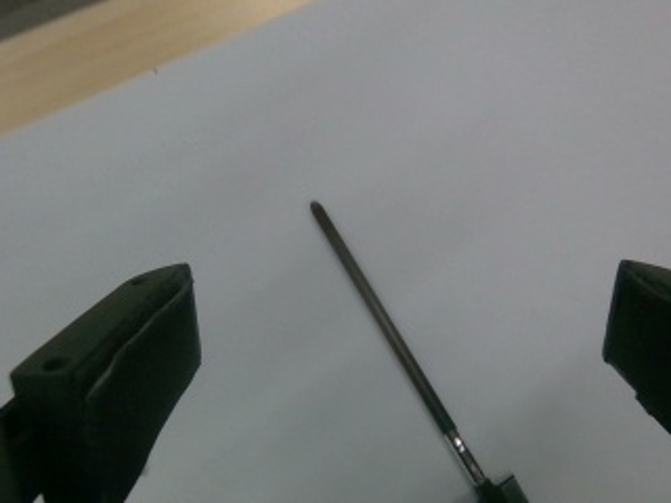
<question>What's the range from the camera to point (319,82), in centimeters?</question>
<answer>~25.2 centimeters</answer>
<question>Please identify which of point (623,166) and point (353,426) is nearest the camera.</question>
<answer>point (353,426)</answer>
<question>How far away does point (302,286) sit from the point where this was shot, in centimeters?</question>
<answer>~20.6 centimeters</answer>
